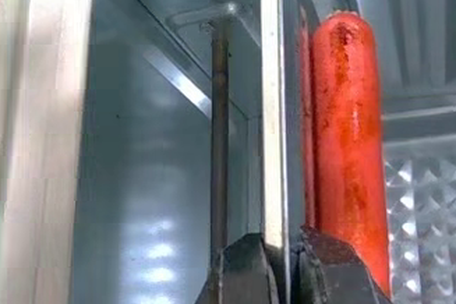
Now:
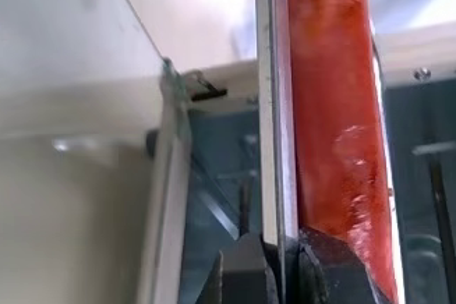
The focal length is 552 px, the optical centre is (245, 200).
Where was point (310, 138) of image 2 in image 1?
moved
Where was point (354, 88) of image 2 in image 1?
moved
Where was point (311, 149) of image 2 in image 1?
moved
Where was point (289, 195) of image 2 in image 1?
moved
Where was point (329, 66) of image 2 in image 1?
moved
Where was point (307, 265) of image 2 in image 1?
on the gripper
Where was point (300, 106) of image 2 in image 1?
moved
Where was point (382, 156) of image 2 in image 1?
moved
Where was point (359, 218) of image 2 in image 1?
moved
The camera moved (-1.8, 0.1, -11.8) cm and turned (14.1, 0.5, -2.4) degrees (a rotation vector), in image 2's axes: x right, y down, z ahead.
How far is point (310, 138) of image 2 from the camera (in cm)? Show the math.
In image 1: it moved, so can't triangulate
Depth ~ 10.8 cm
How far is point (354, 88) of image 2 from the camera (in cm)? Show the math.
In image 1: it moved, so can't triangulate
Depth ~ 10.9 cm
